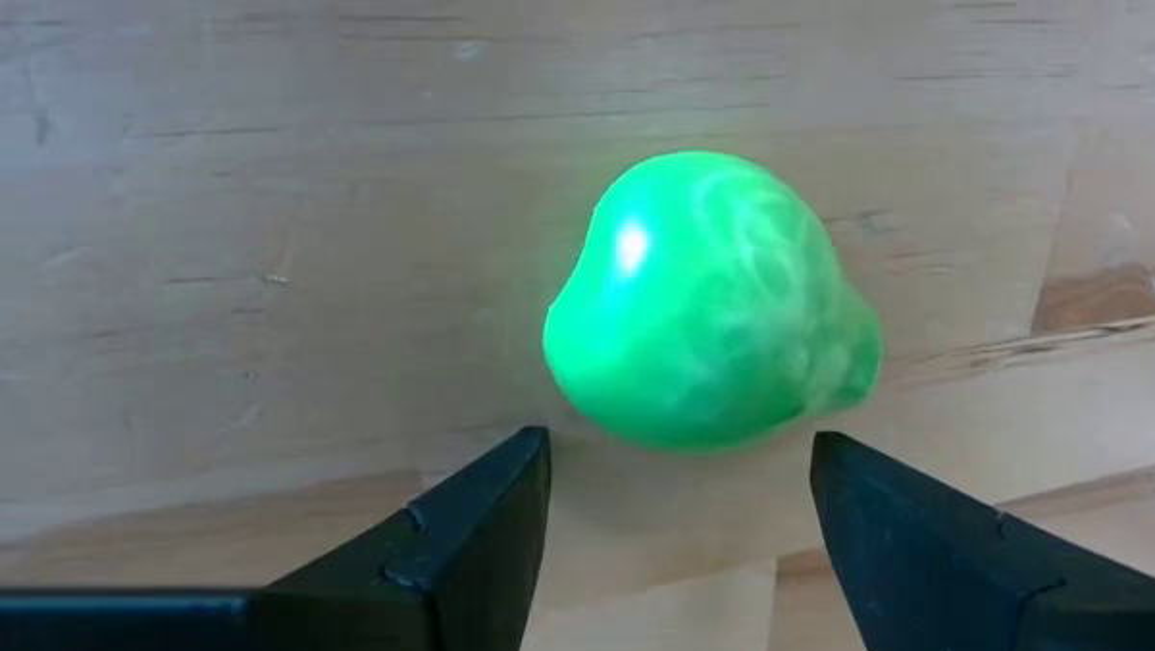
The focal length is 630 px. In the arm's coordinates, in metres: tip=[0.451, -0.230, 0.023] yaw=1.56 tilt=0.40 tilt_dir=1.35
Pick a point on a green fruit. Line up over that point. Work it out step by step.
Green fruit: at (713, 334)
Going straight down, the gripper lands at: (666, 447)
Error right in the picture ≈ -0.003 m
Error up in the picture ≈ 0.031 m
Picture right, in the arm's axes = (cos(yaw), sin(yaw)) = (cos(1.56), sin(1.56)) = (0.011, 1.000)
Picture up, in the arm's axes = (-sin(yaw), cos(yaw)) = (-1.000, 0.011)
Move = error right · picture right + error up · picture up = -0.003 · (0.011, 1.000) + 0.031 · (-1.000, 0.011) = (-0.031, -0.003) m
New position = tip + move = (0.451, -0.230) + (-0.031, -0.003) = (0.420, -0.233) m
Length of the move = √((-0.031)² + (-0.003)²) = 0.031 m
Lined up before the move (within 0.02 m)? 0.031 ≥ 0.02, so no
